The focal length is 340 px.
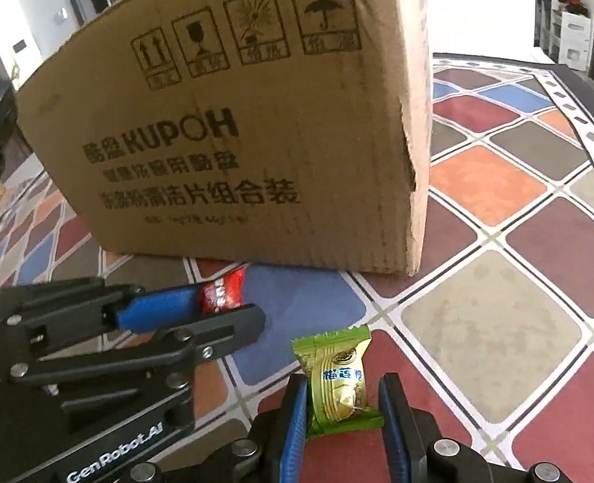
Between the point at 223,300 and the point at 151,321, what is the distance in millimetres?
36

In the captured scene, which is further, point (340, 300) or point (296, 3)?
point (340, 300)

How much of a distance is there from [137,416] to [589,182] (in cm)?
28.0

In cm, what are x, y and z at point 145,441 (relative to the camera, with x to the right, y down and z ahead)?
(-4.2, 4.9, 7.1)

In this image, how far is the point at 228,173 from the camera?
0.140 metres

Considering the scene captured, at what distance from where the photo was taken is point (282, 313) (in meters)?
0.165

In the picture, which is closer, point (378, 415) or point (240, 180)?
point (378, 415)

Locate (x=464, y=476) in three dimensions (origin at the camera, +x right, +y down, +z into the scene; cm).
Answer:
(3.6, 5.1, 5.5)

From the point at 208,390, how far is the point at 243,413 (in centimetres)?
2.3

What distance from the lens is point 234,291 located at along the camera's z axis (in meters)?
0.162

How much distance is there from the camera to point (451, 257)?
16.2 cm

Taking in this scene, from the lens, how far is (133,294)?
5.66 inches

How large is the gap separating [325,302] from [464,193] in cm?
11.1

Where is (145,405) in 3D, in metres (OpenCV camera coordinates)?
(-0.042, 0.041, 0.077)

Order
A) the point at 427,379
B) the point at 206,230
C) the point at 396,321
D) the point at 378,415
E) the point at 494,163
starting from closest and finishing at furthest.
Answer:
the point at 378,415 < the point at 427,379 < the point at 396,321 < the point at 206,230 < the point at 494,163

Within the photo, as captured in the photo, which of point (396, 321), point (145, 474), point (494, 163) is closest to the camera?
point (145, 474)

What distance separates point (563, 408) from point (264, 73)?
6.55 inches

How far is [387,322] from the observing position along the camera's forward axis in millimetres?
146

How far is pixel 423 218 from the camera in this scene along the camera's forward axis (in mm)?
143

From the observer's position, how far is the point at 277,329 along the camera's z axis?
15.9cm

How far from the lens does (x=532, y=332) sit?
121mm

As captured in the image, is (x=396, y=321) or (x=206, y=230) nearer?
(x=396, y=321)

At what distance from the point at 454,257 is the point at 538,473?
0.122 m
